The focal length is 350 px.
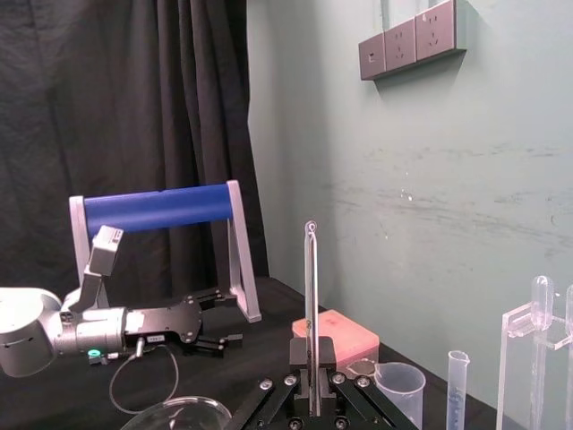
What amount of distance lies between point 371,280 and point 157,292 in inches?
29.53

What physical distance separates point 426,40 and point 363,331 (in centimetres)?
56.0

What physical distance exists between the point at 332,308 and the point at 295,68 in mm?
831

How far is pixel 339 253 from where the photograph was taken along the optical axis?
1.13 meters

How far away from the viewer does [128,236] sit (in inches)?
48.01

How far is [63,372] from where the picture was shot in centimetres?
58.5

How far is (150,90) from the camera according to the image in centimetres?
116.3

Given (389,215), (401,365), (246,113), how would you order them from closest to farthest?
(401,365) < (389,215) < (246,113)

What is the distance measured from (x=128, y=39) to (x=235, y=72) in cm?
45.5

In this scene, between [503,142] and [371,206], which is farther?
[371,206]

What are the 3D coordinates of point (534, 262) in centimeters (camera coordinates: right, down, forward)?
(42.6, 7.2, 60.8)

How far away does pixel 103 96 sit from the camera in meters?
1.19

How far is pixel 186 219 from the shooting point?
0.67 meters

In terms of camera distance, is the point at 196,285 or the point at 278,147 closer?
the point at 196,285

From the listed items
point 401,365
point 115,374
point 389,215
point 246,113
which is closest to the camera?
point 401,365

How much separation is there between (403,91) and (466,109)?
0.551ft

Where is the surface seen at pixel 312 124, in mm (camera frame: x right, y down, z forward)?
(74, -311, 1144)

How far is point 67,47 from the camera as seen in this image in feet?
3.75

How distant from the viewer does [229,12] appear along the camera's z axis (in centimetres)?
111.5

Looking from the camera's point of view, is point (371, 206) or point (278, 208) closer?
point (371, 206)

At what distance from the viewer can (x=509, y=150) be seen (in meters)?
0.61

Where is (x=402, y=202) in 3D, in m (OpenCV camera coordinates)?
(0.274, -0.046, 0.858)

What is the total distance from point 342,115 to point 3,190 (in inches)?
45.63
